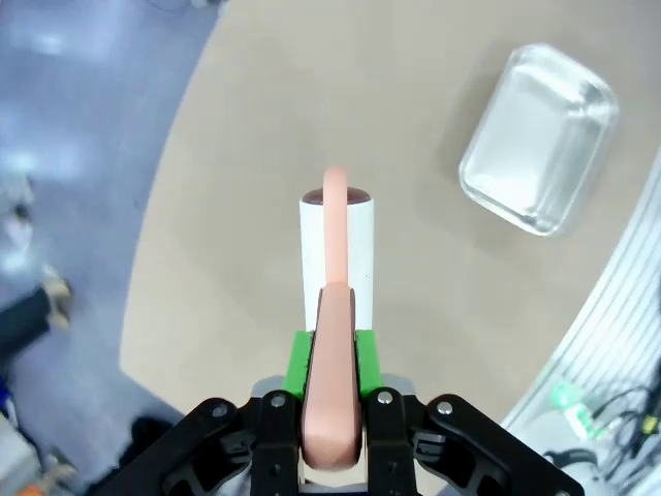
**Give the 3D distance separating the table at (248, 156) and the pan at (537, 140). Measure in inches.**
13.7

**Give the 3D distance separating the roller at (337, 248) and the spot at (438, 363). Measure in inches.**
13.8

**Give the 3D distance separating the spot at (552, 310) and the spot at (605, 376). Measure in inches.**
12.8

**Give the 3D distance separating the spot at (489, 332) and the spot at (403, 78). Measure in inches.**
12.8

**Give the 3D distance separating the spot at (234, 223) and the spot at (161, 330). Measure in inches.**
8.7

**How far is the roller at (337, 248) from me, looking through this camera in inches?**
6.8

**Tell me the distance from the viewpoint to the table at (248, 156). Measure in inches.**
17.6

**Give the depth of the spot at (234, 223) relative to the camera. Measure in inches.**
18.5

